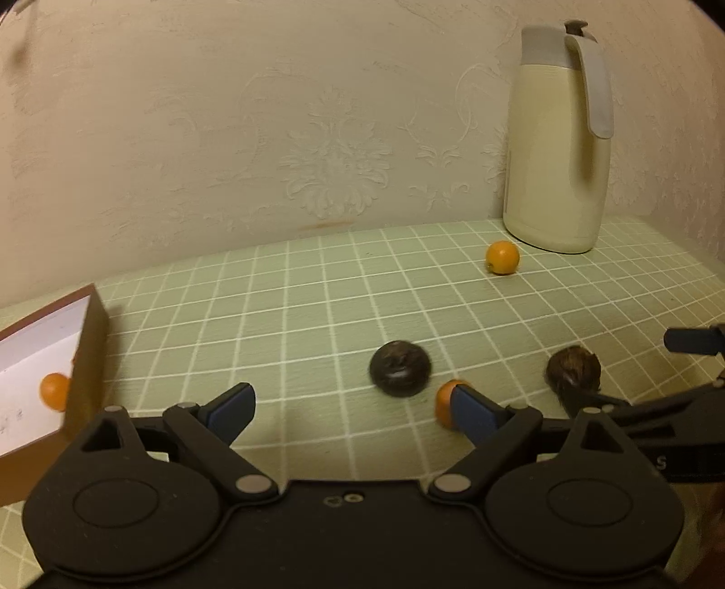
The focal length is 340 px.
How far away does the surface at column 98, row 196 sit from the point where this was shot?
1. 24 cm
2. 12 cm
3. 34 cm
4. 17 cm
3.

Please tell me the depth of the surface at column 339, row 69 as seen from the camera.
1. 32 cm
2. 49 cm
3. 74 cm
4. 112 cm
1.

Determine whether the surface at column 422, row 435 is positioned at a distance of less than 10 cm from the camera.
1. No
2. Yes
1.

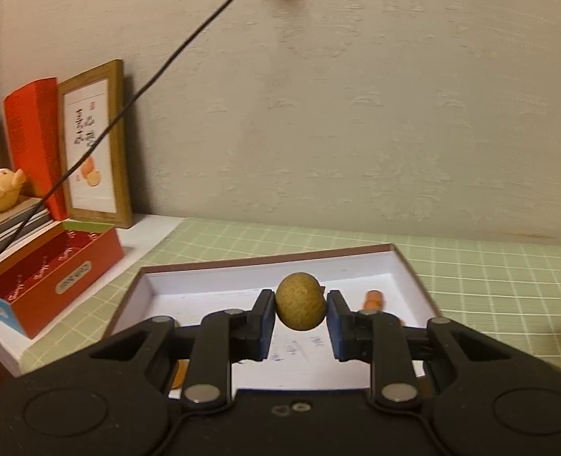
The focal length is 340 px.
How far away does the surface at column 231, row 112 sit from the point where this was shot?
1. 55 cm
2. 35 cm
1.

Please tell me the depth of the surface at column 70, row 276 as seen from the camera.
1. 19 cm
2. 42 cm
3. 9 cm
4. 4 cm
2.

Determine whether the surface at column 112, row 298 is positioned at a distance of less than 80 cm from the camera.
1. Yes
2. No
1.

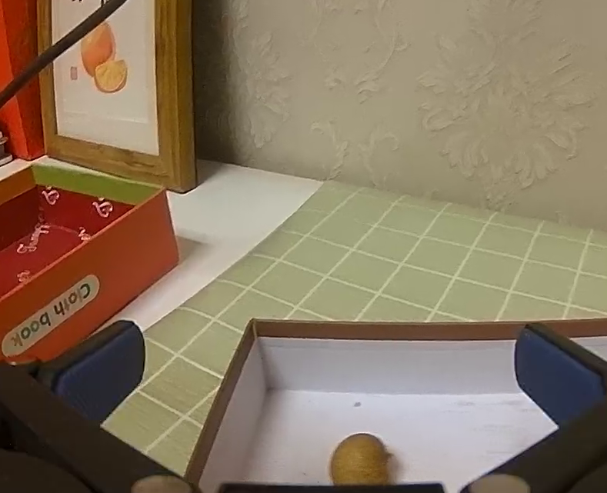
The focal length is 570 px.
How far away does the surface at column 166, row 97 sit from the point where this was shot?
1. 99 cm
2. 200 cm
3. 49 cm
3.

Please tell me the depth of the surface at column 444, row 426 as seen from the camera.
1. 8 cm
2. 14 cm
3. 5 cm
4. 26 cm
4.

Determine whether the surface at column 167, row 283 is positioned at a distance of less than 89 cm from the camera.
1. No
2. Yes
2.

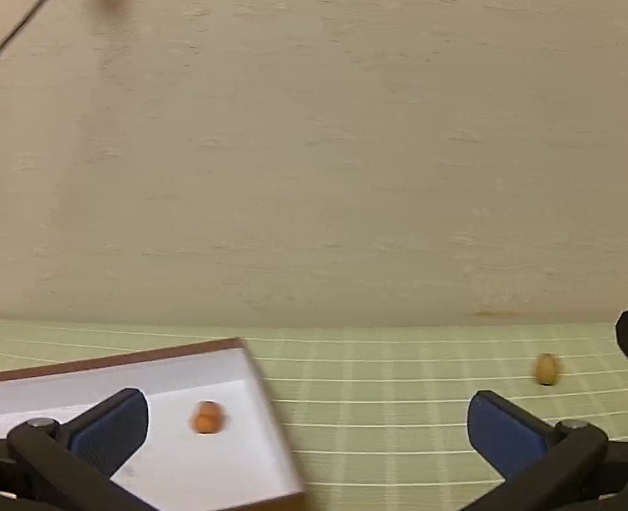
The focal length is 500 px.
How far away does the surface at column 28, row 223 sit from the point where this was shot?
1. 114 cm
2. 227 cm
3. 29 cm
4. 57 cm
4.

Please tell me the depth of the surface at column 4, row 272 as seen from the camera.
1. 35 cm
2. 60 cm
2.

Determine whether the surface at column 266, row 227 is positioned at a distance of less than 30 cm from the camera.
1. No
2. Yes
1.

